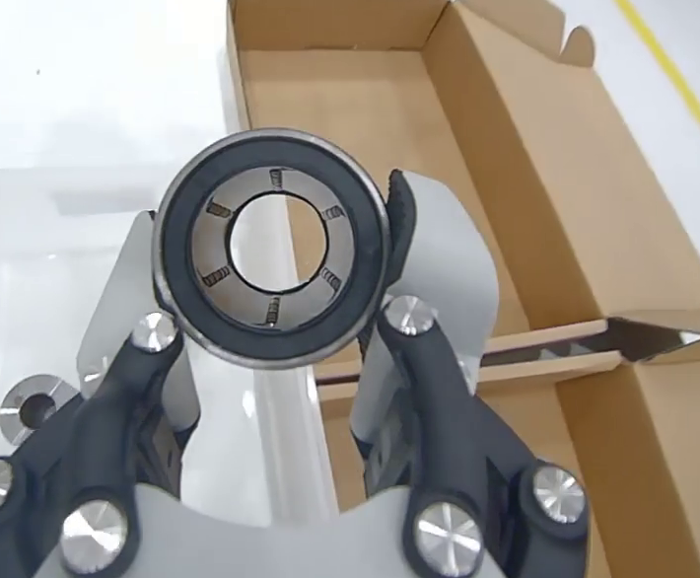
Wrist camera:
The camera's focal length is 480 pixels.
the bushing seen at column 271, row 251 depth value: 0.28 meters
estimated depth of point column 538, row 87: 0.46 meters
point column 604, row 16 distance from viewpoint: 1.71 meters
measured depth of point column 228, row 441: 0.31 meters
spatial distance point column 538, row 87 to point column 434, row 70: 0.10 meters
